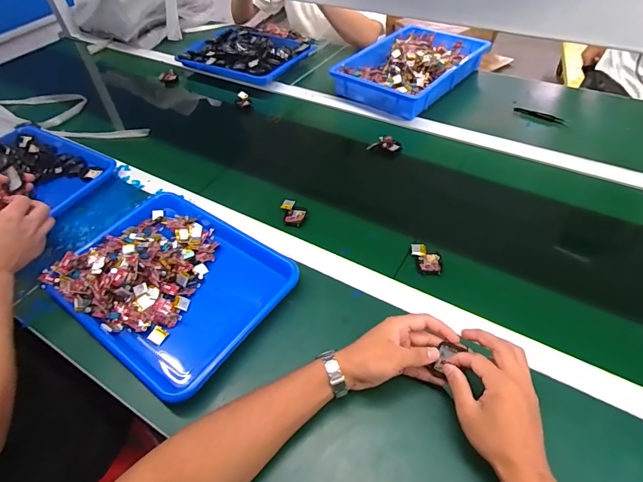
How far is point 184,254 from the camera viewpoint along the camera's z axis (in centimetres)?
61.1

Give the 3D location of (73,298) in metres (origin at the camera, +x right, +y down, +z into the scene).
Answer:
(-0.349, 0.081, 0.551)

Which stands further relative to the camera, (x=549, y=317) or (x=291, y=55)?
(x=291, y=55)

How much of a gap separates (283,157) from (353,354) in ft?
3.215

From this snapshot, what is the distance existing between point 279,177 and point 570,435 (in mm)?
1087

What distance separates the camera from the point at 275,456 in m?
0.431

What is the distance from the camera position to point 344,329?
21.51 inches

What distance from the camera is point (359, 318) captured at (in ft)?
1.813

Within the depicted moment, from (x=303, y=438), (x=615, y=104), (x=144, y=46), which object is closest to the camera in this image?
(x=303, y=438)

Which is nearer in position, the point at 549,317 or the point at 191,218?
the point at 549,317

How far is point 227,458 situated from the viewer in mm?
387

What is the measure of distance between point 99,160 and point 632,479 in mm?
966

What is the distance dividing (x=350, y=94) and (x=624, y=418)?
30.32 inches

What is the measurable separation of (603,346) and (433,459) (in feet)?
0.915

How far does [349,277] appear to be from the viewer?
2.699ft

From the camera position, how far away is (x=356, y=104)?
89.8cm

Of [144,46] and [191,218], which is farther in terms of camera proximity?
[144,46]

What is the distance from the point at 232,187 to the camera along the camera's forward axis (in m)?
0.748

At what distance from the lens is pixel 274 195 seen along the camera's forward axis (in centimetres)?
71.2

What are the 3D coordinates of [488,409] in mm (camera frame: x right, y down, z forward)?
(164, 165, 384)

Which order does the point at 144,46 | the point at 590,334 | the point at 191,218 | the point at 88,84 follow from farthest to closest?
the point at 88,84
the point at 144,46
the point at 191,218
the point at 590,334

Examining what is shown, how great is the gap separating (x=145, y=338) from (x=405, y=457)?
0.365 m

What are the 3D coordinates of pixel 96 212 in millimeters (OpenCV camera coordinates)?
(-422, -53, 736)
